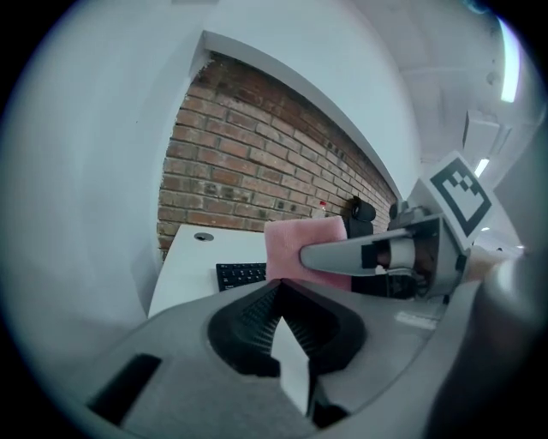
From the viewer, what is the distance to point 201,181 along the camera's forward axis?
43.6 centimetres

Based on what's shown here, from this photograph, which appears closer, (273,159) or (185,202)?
(185,202)

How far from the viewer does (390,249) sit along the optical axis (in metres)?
0.08

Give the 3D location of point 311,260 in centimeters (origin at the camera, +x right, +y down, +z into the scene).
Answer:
(3.5, 4.3, 12.8)

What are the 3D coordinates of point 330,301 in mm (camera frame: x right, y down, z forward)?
(32, 50, 67)

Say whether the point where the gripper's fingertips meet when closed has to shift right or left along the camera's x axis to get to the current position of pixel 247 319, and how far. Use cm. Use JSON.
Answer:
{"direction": "left", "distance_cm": 2.5}

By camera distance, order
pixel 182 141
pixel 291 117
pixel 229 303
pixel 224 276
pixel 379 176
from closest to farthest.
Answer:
pixel 229 303 → pixel 224 276 → pixel 182 141 → pixel 291 117 → pixel 379 176

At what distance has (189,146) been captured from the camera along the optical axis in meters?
0.38

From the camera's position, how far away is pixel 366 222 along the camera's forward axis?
2.959 ft

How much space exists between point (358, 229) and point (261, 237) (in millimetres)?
663

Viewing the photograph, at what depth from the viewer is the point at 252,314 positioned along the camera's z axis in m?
0.07

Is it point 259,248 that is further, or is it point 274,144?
point 274,144

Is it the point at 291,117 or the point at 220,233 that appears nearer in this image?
the point at 220,233

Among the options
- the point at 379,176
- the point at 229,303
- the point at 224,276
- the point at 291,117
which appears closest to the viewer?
the point at 229,303

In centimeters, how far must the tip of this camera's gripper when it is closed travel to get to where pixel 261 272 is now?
19.1

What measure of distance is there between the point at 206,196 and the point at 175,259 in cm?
27.4

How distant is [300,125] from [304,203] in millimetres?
407

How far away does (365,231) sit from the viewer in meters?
0.87

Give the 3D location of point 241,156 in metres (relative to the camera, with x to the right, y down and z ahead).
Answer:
(-0.142, -0.249, 0.479)

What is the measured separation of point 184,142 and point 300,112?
536 millimetres

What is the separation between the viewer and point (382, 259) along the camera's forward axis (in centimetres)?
8.7

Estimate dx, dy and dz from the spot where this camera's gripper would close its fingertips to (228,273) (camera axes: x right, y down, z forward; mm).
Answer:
(-109, 59, 135)

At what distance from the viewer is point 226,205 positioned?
1.667 ft

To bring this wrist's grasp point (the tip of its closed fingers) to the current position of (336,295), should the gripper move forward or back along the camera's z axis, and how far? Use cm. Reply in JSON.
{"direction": "back", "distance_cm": 3.5}

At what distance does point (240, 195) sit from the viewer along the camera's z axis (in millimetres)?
525

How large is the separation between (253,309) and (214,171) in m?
0.50

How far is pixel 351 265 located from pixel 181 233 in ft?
1.55
